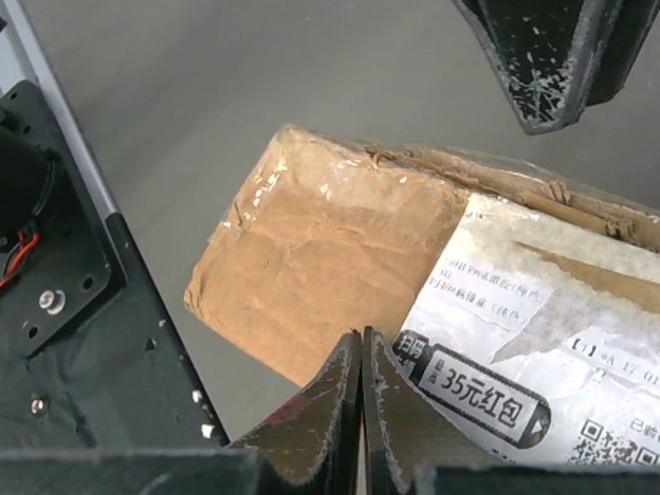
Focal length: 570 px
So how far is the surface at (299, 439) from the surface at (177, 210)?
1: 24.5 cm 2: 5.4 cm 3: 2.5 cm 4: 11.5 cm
1
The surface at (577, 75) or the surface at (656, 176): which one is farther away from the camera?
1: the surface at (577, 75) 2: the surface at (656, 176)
2
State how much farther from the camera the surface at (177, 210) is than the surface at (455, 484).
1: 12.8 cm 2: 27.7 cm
2
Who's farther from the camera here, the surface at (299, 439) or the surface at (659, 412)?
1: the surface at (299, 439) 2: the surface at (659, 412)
2
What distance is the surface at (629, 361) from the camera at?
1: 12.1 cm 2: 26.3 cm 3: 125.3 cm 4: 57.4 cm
1
